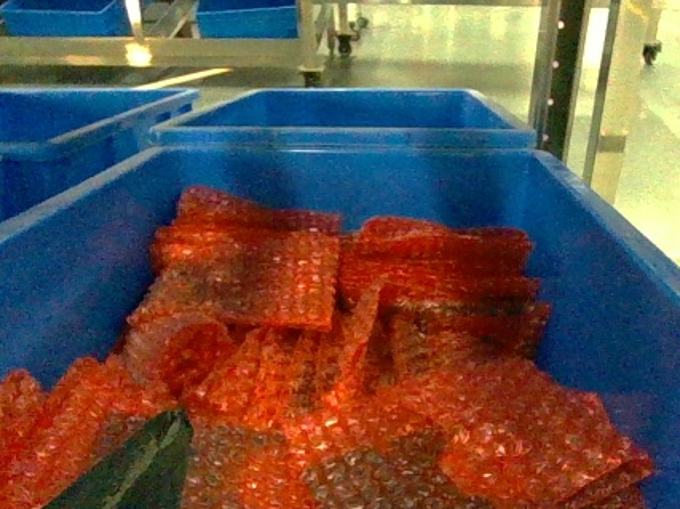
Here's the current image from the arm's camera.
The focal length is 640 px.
Q: Tell me if the big blue plastic tray near (40, 292) is further right than the fingers. Return a boolean.
A: False
Q: What's the approach-axis offset to the big blue plastic tray near (40, 292) from the fingertips? No need to be exact.
A: 228 mm.
